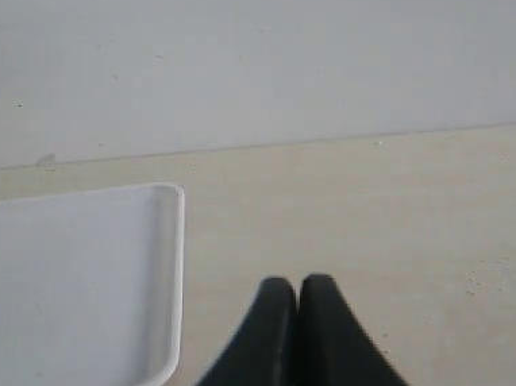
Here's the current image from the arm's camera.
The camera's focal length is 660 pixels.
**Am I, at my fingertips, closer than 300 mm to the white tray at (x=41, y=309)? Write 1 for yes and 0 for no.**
0

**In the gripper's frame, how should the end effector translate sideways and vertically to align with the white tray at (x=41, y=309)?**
left 178 mm, down 199 mm

